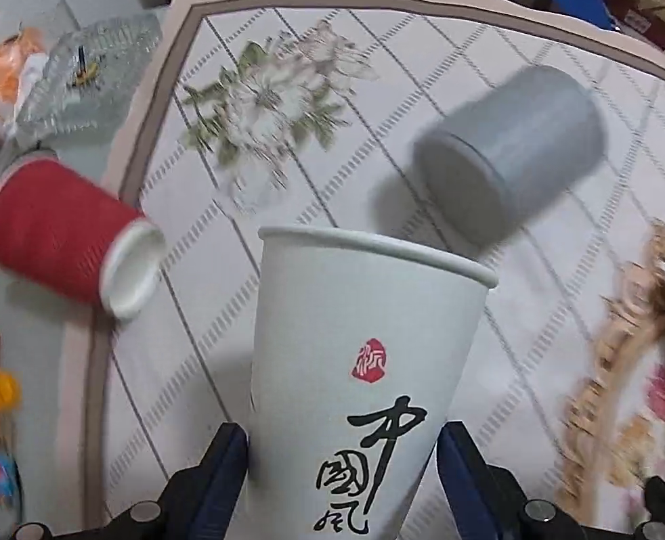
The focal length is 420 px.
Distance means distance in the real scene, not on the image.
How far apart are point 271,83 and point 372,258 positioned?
0.893 feet

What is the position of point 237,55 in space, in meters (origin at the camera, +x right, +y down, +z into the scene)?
(-0.081, -0.187, 0.318)

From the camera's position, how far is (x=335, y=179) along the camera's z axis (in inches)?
10.89

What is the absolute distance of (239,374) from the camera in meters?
0.241

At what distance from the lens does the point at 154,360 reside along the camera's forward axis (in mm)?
246

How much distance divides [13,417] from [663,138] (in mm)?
616

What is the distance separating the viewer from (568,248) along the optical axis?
25.7cm

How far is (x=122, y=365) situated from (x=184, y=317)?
0.056 meters

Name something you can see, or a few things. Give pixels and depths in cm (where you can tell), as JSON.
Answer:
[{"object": "glass dish", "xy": [94, 65]}, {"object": "red ribbed cup", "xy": [67, 238], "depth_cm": 20.4}, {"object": "white paper cup", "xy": [358, 384], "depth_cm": 8.6}]

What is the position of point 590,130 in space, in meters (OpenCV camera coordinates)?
(0.151, -0.088, 0.202)

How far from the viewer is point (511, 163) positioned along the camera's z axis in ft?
0.643

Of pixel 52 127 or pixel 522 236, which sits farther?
pixel 52 127

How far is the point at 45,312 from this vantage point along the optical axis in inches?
10.36

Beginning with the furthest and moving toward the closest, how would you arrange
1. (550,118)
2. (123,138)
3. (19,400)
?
(123,138) → (19,400) → (550,118)

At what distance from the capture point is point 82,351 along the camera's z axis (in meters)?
0.248

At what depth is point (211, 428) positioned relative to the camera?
0.762 ft

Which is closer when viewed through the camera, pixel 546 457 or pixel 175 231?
pixel 546 457

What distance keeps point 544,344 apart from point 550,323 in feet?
0.051
